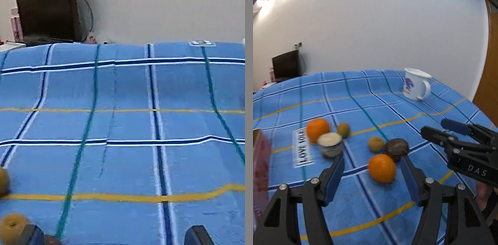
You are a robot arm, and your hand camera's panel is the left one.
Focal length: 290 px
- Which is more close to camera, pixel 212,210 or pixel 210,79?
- pixel 212,210
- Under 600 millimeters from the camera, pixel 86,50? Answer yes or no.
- yes
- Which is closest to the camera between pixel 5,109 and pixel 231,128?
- pixel 231,128
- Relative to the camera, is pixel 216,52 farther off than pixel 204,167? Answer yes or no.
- yes
